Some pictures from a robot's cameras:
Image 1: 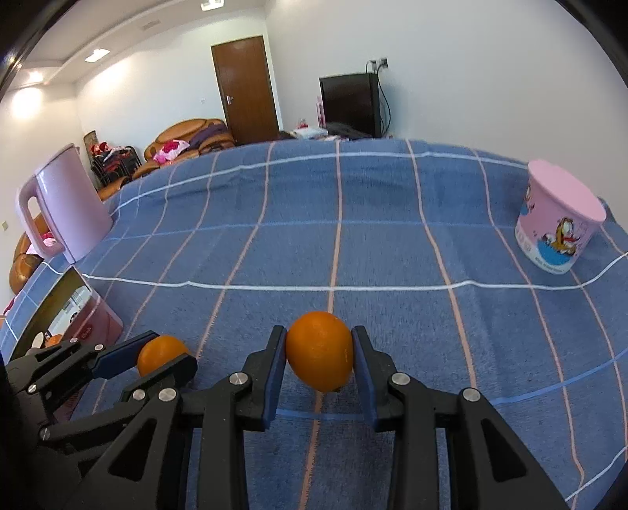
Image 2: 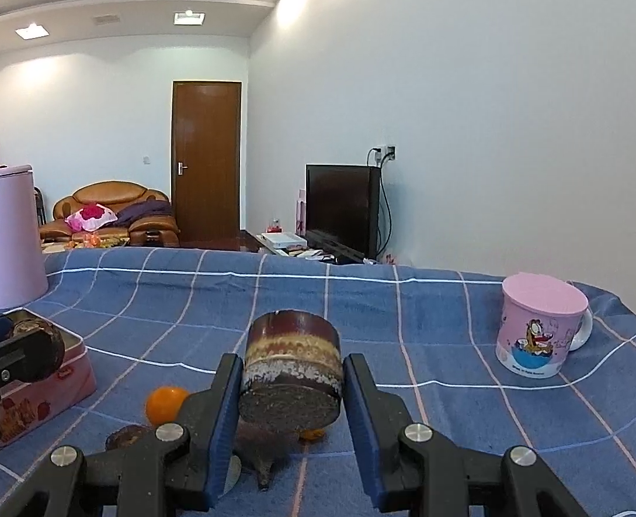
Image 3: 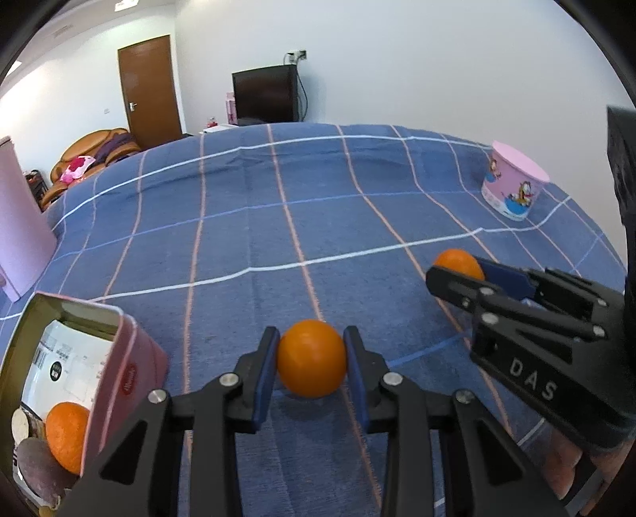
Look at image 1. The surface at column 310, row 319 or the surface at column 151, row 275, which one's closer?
surface at column 310, row 319
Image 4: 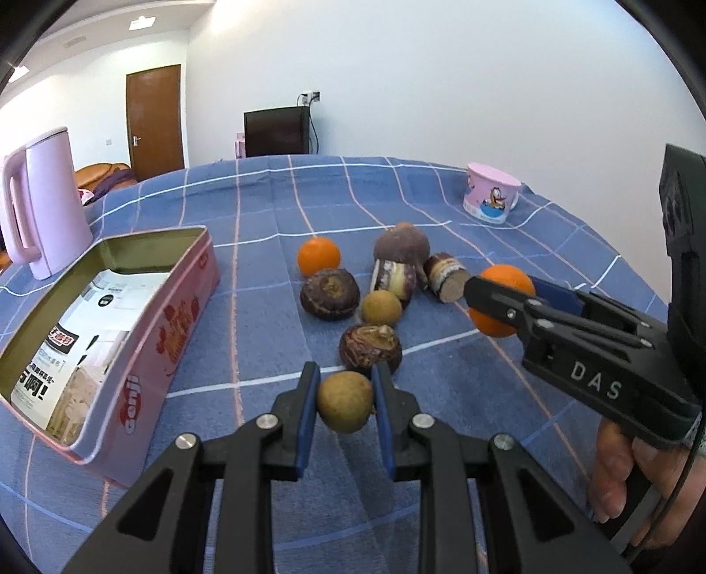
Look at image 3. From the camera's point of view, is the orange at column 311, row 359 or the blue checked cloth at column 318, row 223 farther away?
blue checked cloth
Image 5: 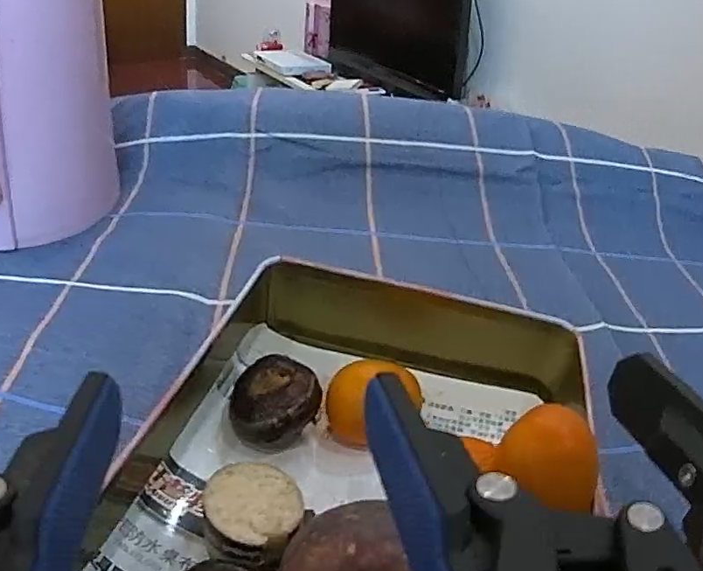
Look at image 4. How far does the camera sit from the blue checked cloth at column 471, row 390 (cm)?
14.7
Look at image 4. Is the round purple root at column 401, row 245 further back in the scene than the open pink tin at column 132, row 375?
yep
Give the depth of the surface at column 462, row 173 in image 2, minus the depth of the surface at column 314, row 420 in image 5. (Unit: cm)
109.0
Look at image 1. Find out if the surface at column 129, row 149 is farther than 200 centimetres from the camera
yep
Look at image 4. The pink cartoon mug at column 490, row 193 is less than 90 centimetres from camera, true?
yep
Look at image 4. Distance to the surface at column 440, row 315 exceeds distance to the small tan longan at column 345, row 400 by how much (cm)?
10.5
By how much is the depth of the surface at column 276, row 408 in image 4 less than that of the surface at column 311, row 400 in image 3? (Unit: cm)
2.9
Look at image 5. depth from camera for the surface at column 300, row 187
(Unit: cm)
38.9
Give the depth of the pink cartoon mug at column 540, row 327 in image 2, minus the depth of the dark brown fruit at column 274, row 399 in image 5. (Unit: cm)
9.8
